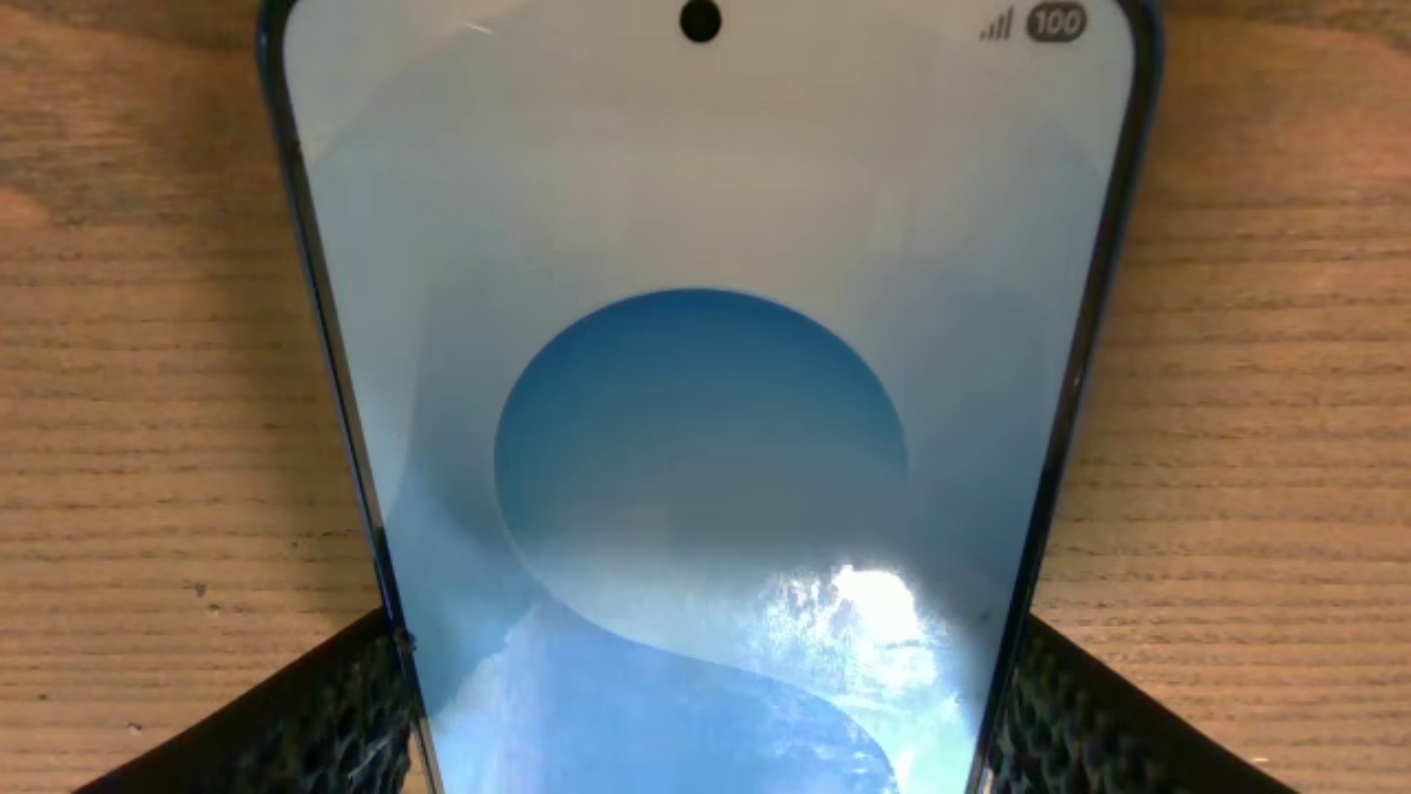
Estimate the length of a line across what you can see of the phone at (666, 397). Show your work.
Real size ~ 7.7 cm
Edges: (338, 397), (1079, 397)
Size in the image = 1079 - 338 = 741 px
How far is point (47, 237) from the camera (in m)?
0.07
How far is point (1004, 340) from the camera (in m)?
0.07
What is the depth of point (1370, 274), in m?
0.07
